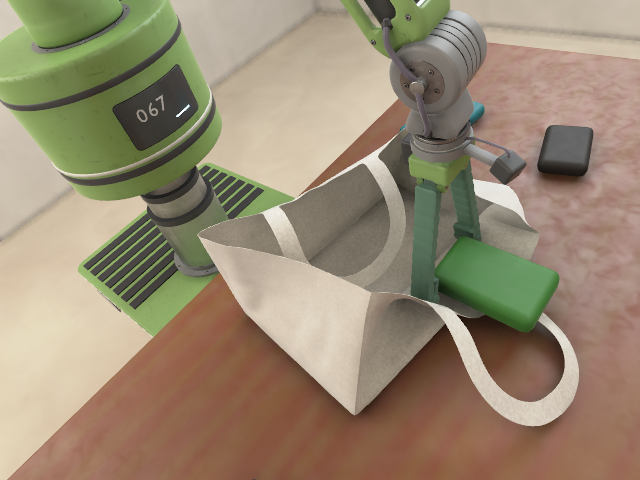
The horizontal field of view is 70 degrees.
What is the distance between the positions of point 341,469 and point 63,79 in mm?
682

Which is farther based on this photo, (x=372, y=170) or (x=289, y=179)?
(x=289, y=179)

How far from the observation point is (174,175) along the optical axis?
862mm

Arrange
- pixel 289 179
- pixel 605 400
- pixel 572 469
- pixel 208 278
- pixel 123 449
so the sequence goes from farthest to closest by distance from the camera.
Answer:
1. pixel 289 179
2. pixel 208 278
3. pixel 123 449
4. pixel 605 400
5. pixel 572 469

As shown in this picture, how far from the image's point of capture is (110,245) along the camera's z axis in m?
1.32

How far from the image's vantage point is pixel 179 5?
8.733ft

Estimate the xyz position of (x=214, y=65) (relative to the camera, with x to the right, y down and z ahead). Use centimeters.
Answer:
(-69.0, -114.1, 298.1)

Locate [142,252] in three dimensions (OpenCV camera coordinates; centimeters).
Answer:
(-49.4, 3.5, 126.9)

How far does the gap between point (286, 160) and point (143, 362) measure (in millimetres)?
1663

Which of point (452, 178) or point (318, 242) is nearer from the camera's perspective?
point (452, 178)

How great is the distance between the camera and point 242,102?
2.80m

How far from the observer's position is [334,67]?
2827 mm

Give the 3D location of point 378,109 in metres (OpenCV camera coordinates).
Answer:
(0.309, -0.690, 2.408)

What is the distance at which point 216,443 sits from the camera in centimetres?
62.6

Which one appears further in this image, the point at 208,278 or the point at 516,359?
the point at 208,278

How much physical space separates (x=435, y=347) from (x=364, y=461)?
0.18 metres

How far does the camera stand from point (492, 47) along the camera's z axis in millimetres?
1149

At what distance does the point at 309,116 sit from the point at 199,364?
200.6 centimetres

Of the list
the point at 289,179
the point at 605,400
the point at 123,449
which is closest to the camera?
the point at 605,400

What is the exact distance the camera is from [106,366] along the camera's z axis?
1.69 m

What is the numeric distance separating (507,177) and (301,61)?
9.079 feet

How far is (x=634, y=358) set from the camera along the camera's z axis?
576mm

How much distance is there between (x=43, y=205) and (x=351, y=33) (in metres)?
2.19
